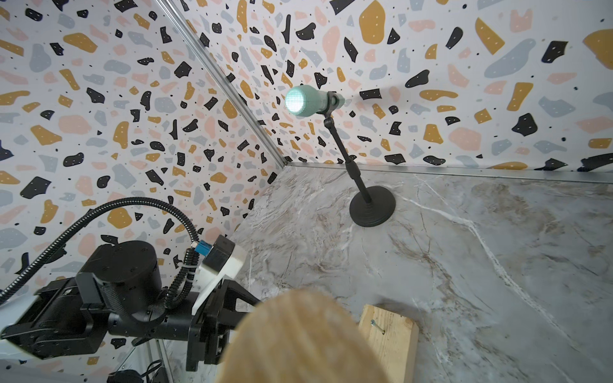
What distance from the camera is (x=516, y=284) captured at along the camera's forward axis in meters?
0.318

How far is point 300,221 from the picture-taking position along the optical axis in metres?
0.669

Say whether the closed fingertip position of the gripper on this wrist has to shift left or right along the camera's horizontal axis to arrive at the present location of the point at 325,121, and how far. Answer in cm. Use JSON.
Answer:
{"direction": "right", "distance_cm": 4.5}

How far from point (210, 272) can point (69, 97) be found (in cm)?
68.7

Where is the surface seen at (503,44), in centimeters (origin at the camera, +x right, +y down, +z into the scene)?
(31.0, -20.9, 32.9)

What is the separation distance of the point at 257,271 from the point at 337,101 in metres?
0.481

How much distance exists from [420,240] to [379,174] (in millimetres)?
229

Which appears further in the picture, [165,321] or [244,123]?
[244,123]

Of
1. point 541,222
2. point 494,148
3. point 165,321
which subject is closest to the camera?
point 165,321

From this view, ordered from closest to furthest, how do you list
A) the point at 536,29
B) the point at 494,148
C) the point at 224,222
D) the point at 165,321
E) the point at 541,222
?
the point at 165,321
the point at 536,29
the point at 541,222
the point at 494,148
the point at 224,222

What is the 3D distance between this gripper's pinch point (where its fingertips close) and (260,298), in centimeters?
52.0

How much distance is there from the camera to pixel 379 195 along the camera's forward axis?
1.781 ft

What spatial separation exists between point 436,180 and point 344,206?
232 millimetres

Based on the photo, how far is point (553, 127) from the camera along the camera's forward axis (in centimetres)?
36.5

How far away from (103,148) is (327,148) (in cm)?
69.1

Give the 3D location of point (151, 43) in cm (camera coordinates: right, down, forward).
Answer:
(-47.1, -42.9, 67.2)

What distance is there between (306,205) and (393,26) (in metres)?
0.476

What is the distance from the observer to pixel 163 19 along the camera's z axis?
68.1 centimetres

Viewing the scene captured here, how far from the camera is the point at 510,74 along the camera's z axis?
0.349 m

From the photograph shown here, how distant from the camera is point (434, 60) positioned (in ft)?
1.300

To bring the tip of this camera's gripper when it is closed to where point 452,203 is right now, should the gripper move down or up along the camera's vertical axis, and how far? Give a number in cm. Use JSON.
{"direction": "up", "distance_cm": 2.4}

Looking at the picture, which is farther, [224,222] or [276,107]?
[224,222]

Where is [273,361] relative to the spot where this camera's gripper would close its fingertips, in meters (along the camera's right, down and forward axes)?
(-0.009, -0.001, -0.029)

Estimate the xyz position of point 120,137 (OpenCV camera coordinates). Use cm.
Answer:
(-55.4, -15.1, 65.8)

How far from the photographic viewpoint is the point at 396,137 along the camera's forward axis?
56.5cm

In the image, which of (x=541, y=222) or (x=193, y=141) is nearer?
(x=541, y=222)

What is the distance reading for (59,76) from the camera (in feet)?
1.859
